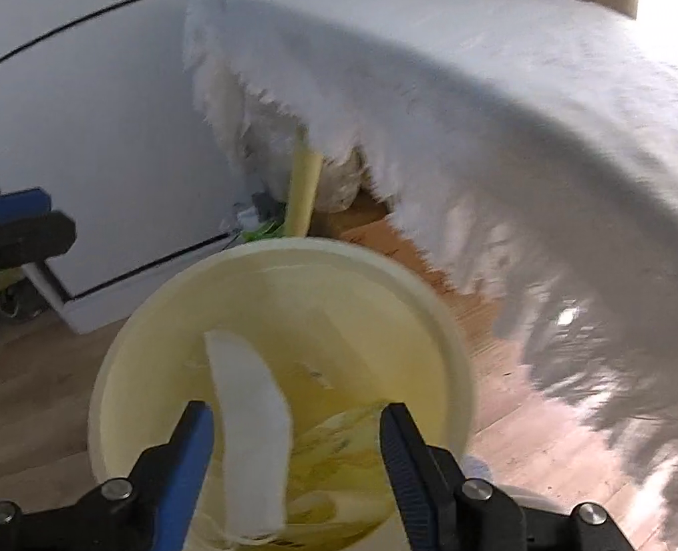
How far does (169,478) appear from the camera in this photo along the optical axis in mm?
75

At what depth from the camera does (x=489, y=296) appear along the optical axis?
0.213m

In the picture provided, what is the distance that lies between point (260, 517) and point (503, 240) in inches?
7.87

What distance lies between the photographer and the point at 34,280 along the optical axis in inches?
30.55

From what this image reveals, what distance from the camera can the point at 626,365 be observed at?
0.135 meters

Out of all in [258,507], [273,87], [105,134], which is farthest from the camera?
[105,134]

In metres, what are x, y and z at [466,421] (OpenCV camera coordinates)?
(0.066, 0.072, 0.192)

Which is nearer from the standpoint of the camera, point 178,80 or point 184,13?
point 184,13

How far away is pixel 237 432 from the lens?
9.38 inches

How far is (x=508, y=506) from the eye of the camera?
0.068 metres

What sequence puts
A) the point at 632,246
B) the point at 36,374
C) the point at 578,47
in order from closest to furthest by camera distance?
the point at 632,246
the point at 578,47
the point at 36,374

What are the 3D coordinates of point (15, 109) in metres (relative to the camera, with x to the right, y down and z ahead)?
(-0.563, -0.314, 0.518)

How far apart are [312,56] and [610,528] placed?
32.1cm

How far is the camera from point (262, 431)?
241mm

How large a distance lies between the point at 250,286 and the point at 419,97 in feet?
0.583

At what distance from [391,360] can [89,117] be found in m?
0.688

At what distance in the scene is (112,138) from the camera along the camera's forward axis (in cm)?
66.8

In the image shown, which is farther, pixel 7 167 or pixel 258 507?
pixel 7 167

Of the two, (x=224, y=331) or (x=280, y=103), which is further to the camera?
(x=280, y=103)

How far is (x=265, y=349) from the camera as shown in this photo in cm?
32.6

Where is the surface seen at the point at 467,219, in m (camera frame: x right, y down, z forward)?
(0.067, -0.029, 0.205)

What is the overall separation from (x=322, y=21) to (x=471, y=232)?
18.2cm

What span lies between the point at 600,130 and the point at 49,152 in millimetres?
825
